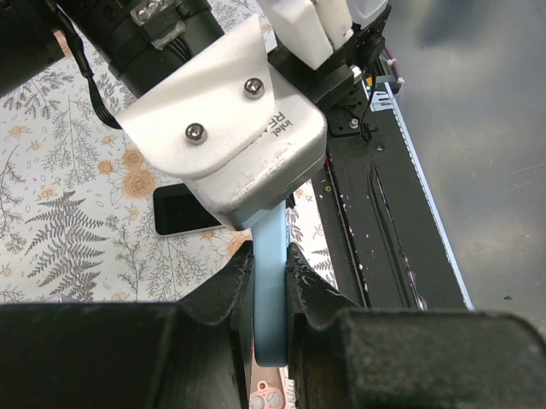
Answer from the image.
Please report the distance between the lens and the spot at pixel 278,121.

around 0.090 metres

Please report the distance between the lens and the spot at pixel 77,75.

around 0.514 metres

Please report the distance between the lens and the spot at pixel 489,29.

around 0.591 metres

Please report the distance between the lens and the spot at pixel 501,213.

around 0.462 metres

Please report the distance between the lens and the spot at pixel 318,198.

around 0.467 metres

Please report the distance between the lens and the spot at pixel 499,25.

around 0.596 metres

